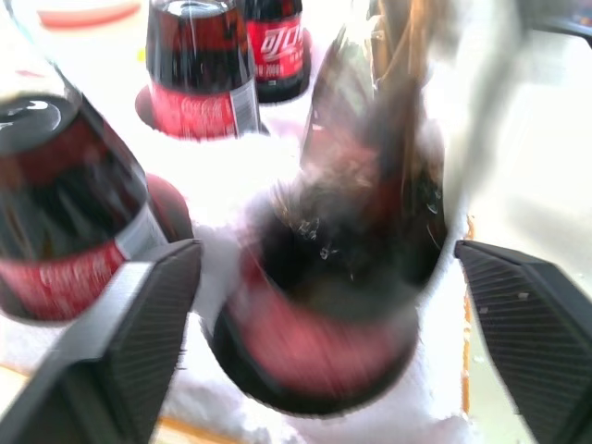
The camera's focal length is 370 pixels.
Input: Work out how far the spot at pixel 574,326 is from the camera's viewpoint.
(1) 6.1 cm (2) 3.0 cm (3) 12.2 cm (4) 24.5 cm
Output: 1
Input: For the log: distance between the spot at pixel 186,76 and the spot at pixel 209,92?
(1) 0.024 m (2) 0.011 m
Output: 2
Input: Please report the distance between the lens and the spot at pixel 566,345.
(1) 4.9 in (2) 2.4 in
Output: 2
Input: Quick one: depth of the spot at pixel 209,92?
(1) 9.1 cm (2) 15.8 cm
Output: 2
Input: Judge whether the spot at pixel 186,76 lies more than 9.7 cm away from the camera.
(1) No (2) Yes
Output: 2
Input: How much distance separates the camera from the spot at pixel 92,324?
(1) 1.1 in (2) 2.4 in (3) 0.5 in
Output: 2
